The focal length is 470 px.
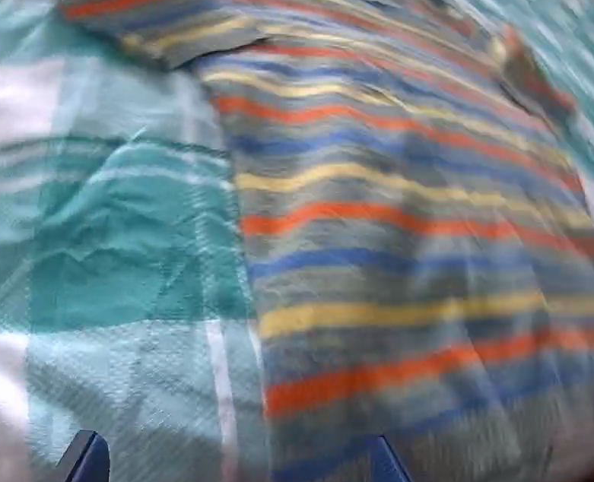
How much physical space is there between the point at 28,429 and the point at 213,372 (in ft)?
0.228

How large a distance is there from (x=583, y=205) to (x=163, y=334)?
401mm

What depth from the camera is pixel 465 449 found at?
0.201 metres

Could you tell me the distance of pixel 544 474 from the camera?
0.232 meters

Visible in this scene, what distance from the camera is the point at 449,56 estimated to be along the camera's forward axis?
0.438m

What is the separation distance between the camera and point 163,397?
152 millimetres

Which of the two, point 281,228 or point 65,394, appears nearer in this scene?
point 65,394

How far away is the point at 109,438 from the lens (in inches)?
5.44

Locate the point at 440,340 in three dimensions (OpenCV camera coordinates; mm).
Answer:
(72, 47, 221)

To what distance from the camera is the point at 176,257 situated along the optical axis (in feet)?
0.625

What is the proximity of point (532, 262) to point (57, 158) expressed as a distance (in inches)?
11.37

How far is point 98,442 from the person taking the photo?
9.5cm

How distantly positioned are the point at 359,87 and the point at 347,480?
0.250 m

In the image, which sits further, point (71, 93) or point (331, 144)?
point (331, 144)

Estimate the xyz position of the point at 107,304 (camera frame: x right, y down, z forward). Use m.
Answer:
(-0.072, 0.023, 0.169)

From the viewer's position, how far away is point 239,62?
0.287 metres

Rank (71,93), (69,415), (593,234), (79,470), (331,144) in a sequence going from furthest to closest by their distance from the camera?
(593,234) → (331,144) → (71,93) → (69,415) → (79,470)

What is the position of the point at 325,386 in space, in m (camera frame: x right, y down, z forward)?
(0.012, 0.057, 0.179)

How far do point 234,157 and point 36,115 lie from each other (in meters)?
0.104

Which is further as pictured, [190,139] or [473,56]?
[473,56]

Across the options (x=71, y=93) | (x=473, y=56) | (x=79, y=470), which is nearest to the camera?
(x=79, y=470)

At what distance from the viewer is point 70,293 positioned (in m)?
0.166

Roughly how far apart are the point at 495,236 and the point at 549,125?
0.287 m
